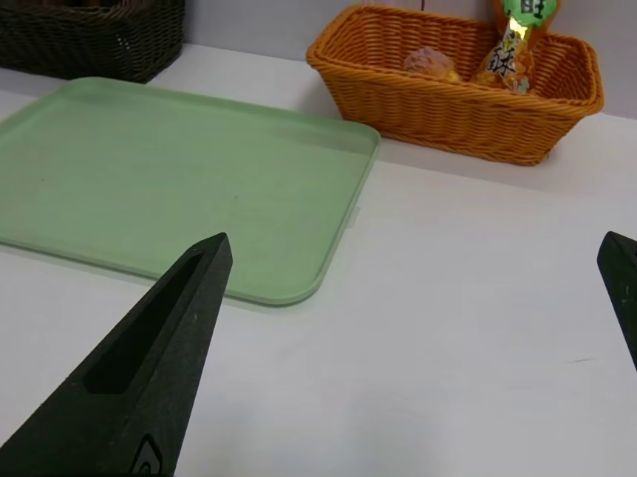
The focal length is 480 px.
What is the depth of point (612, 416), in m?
0.313
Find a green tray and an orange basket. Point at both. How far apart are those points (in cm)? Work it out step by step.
Green tray: pixel (126, 168), depth ≈ 46.5 cm
Orange basket: pixel (461, 117), depth ≈ 47.8 cm
Difference across the image ≈ 33.3 cm
Depth difference = 47.8 − 46.5 = 1.3 cm
Total distance = √(difference across the image² + depth difference²) = √(33.3² + 1.3²) = 33.3 cm
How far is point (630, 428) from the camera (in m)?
0.307
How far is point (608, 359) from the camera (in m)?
0.344
